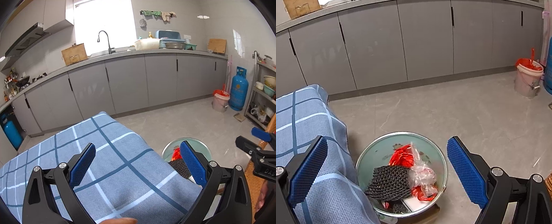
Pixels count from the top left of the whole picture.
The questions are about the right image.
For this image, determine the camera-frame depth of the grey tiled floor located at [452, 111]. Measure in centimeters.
114.9 centimeters
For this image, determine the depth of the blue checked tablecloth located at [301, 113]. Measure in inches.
15.0 inches
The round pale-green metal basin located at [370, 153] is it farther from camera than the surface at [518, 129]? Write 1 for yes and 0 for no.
0
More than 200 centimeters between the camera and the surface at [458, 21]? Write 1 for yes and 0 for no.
0
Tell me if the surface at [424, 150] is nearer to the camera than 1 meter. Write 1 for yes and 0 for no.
1
